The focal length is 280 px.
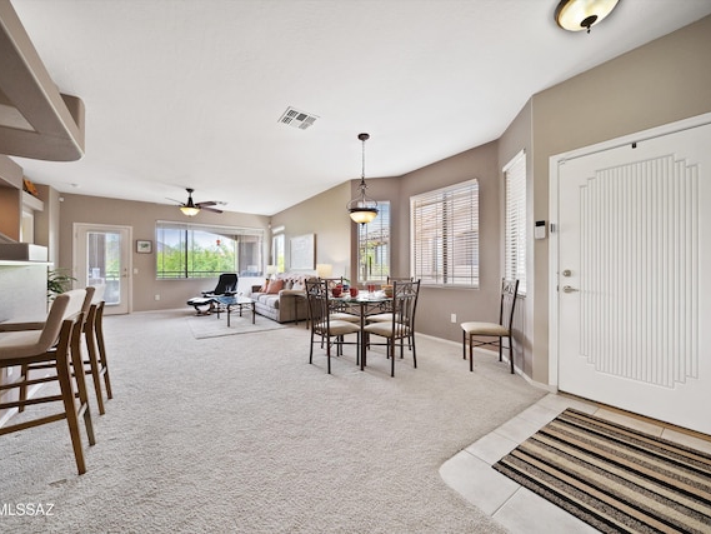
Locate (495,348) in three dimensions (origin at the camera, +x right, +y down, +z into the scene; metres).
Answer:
(1.75, 1.03, 3.67)

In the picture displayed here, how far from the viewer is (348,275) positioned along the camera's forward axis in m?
5.34

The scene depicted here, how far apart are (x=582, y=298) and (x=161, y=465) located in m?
3.24

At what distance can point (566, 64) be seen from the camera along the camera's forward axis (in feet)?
7.70

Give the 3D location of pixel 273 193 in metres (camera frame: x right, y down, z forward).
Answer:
(-1.86, -1.64, 6.25)

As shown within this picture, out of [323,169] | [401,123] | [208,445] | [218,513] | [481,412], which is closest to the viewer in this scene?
[218,513]

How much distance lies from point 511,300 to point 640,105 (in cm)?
193

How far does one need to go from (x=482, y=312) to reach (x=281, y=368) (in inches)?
105

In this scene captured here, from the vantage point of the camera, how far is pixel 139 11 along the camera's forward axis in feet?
5.70

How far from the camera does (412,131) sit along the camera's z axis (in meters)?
3.45

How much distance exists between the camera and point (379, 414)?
2157 mm

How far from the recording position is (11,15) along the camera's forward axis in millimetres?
1342

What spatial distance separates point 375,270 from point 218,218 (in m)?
5.22

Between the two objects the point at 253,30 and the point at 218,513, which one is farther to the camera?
the point at 253,30

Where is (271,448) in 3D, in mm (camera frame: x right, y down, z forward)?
(-521, 1112, 1728)

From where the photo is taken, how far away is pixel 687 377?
202 cm

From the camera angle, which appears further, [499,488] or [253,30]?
[253,30]

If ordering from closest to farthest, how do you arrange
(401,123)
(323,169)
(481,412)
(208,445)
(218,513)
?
(218,513) < (208,445) < (481,412) < (401,123) < (323,169)

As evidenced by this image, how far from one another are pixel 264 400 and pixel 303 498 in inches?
44.0

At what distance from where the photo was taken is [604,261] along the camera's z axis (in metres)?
2.37

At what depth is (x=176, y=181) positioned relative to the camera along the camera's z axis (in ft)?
17.5

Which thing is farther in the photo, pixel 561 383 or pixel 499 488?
pixel 561 383

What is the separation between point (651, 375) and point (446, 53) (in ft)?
9.23
